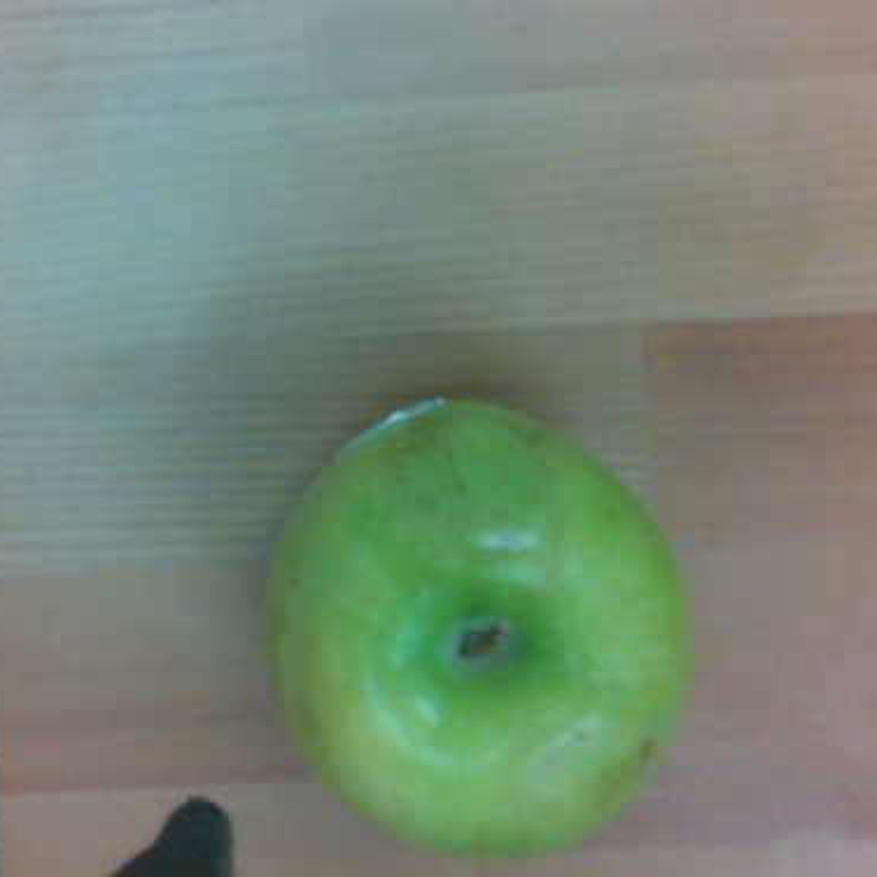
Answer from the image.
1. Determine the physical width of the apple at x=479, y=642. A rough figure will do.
That'd be about 7 cm.
